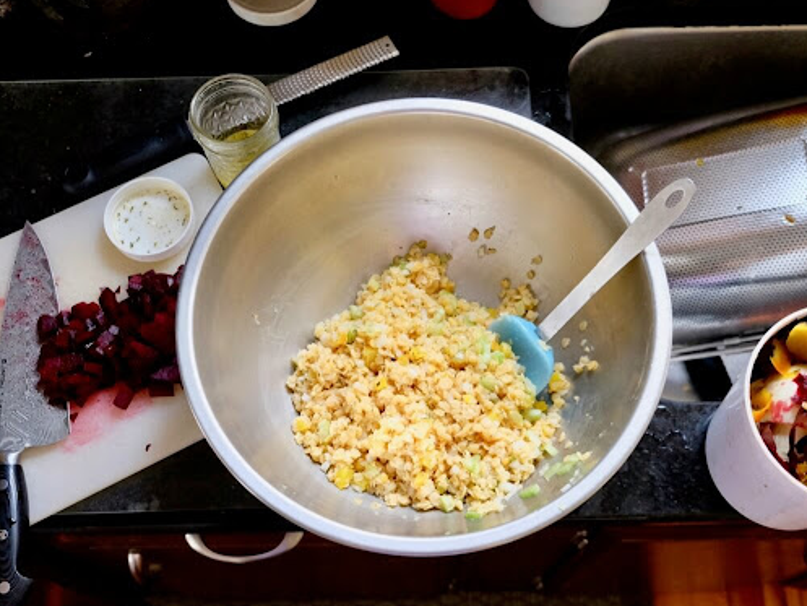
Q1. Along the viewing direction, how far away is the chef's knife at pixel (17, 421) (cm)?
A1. Approximately 99 cm.

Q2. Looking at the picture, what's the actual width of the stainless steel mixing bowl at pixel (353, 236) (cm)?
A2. It's about 38 cm across.

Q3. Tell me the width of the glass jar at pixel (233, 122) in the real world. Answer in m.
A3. About 0.08 m.

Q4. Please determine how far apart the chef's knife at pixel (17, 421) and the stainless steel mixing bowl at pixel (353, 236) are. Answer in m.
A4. About 0.31 m.

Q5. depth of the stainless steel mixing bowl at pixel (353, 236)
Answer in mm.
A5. 1051 mm from the camera.

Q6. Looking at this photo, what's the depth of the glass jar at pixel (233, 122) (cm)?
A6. About 105 cm from the camera.

